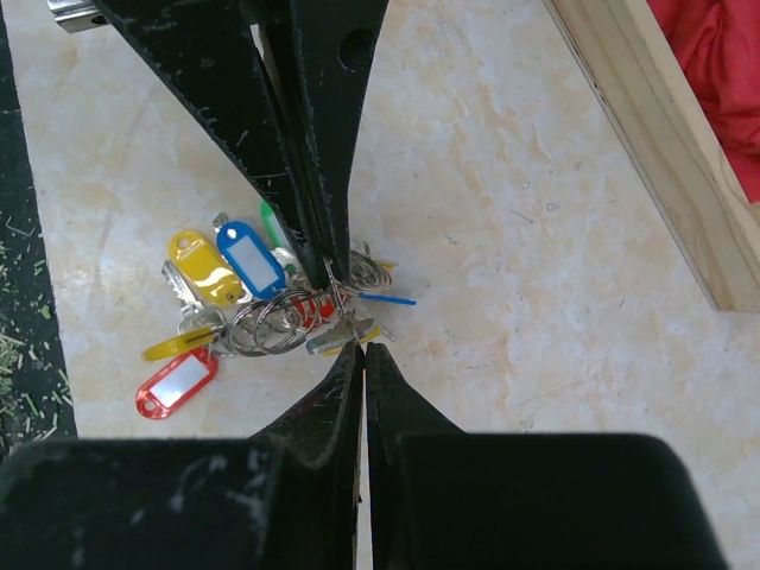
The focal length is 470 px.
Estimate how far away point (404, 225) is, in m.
0.295
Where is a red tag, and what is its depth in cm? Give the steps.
Pixel: (176, 382)
Edges: (140, 413), (211, 353)
Span in pixels = √((211 − 140)² + (413 − 353)²) = 93 px
Actual span ≈ 4.9 cm
Distance = focal length × actual span ÷ span in pixels = 470 × 4.9 ÷ 93 = 24.8 cm
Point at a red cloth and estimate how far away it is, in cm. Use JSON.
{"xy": [724, 71], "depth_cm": 29.4}
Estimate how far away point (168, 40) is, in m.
0.070
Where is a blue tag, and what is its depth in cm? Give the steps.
Pixel: (249, 255)
Edges: (234, 270), (266, 247)
Span in pixels = √((266 − 234)² + (270 − 247)²) = 39 px
Actual span ≈ 2.2 cm
Distance = focal length × actual span ÷ span in pixels = 470 × 2.2 ÷ 39 = 26.5 cm
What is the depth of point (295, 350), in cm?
27.6
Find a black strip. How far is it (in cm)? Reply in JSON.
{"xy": [21, 356], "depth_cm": 25.1}
